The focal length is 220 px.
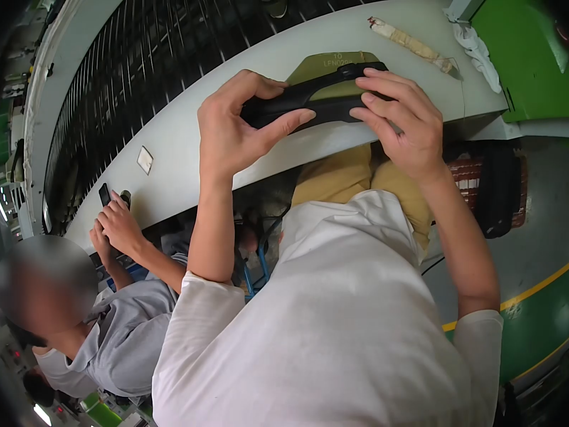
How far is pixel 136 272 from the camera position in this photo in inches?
40.13

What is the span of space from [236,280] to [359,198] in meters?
0.479

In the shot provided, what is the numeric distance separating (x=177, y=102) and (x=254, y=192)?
712 millimetres

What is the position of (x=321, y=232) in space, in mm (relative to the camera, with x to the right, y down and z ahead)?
(68, 35, 390)

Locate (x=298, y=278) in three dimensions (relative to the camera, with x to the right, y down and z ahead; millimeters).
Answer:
(19, 87, 282)

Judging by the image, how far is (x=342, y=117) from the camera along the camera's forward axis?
0.259m

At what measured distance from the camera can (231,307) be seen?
0.317 metres

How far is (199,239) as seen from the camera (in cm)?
31.2

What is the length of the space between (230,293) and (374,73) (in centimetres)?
39.3

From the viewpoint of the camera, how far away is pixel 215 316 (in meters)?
0.279

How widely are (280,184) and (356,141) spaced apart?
846 mm

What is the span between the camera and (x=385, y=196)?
1.422 ft

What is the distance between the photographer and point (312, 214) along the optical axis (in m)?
0.438

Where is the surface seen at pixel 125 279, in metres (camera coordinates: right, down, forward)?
(-0.544, 0.222, 0.572)

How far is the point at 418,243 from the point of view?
421 mm

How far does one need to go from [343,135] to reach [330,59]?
4.63 inches

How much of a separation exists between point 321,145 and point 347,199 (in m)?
0.163

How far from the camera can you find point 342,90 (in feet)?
0.729
